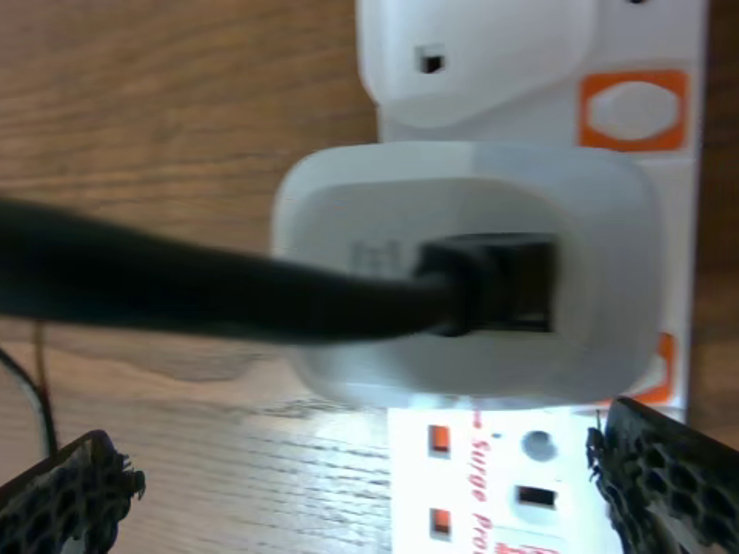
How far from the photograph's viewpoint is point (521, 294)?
0.240 ft

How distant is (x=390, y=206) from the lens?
0.280ft

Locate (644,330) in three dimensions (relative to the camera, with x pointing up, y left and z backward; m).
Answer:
(-0.008, -0.043, -0.081)

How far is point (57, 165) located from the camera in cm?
18.2

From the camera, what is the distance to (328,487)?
166 mm

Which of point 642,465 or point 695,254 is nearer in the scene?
point 642,465

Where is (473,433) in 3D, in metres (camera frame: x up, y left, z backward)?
(-0.037, -0.024, -0.119)

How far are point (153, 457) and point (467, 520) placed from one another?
126 millimetres

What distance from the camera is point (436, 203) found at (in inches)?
3.24

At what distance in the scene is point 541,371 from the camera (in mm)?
82

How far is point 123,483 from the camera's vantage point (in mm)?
91

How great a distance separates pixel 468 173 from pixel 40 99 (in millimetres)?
179

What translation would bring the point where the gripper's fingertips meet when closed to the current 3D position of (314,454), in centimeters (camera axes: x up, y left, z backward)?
(-2.5, 1.3, -7.1)

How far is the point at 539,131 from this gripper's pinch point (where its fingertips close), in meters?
0.077

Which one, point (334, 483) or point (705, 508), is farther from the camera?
point (334, 483)

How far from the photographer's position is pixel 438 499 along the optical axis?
12.6 cm

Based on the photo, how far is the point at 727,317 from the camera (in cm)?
12.3

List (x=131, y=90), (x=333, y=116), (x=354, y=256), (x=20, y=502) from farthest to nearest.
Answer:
(x=131, y=90) > (x=333, y=116) > (x=354, y=256) > (x=20, y=502)

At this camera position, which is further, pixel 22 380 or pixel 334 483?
pixel 22 380

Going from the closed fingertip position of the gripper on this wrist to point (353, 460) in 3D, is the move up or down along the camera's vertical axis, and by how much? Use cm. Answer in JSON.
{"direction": "down", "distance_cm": 2.5}

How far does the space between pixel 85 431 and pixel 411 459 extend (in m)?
0.147

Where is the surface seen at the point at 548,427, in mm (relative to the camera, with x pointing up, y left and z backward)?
(-33, -40, -113)

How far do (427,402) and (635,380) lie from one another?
3.4 centimetres

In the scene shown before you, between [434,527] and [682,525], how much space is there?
0.069m

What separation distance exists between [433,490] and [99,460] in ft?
0.260

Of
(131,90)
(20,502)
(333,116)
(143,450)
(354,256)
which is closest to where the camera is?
(20,502)

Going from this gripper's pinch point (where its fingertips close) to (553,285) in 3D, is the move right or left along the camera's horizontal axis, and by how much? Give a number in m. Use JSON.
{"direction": "right", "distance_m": 0.033}
